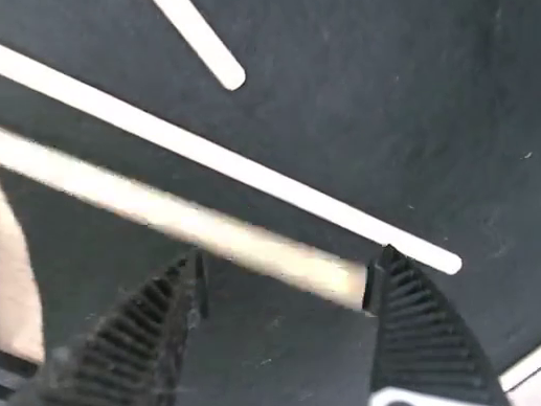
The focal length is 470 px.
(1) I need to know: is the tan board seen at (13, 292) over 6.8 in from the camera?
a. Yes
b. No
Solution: b.
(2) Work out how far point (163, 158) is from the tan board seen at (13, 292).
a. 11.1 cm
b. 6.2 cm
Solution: b.
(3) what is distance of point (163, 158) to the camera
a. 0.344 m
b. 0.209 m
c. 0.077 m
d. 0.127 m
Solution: d.
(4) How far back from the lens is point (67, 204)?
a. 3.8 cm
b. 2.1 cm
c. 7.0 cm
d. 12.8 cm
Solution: d.
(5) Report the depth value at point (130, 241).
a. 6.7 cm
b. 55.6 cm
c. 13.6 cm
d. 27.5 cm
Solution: c.
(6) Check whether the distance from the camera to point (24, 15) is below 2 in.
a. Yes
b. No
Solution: b.
